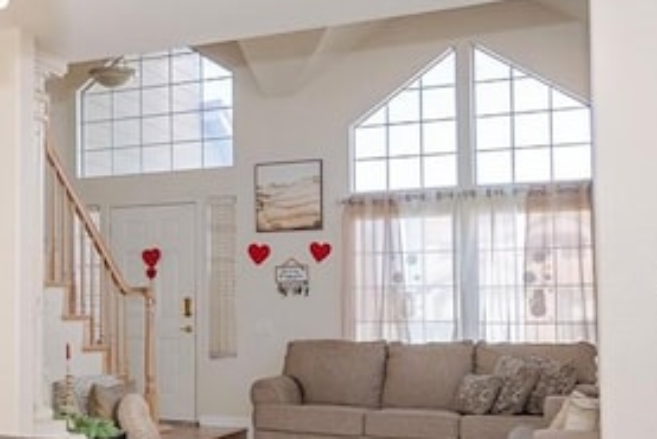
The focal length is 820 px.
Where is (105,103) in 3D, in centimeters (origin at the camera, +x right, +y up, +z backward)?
(-236, 123, -852)

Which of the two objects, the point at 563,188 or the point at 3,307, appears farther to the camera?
the point at 563,188

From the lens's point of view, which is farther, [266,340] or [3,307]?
[266,340]

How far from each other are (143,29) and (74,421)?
2.31m

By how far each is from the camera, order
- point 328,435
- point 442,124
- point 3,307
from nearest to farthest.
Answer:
point 3,307
point 328,435
point 442,124

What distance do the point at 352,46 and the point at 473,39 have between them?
3.42ft

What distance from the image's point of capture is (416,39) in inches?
303

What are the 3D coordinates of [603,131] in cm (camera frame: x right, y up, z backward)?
(83, 26, -278)

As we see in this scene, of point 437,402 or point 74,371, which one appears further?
point 437,402

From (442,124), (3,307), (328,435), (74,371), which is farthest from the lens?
(442,124)

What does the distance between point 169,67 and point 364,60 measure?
2.00 m

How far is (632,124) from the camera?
2762mm

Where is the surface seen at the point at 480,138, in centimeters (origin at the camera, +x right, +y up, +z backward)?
(123, 65, -740)

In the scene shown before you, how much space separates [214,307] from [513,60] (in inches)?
134

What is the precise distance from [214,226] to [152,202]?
722 millimetres

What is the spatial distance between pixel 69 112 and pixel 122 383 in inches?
168

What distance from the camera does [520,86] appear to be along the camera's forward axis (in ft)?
24.2

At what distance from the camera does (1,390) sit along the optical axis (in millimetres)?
3114

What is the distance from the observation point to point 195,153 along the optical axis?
819 centimetres

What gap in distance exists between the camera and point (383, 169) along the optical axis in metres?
7.63

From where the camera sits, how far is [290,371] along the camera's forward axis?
22.6 feet

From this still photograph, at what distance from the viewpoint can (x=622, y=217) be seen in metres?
2.73

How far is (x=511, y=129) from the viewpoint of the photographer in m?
7.35
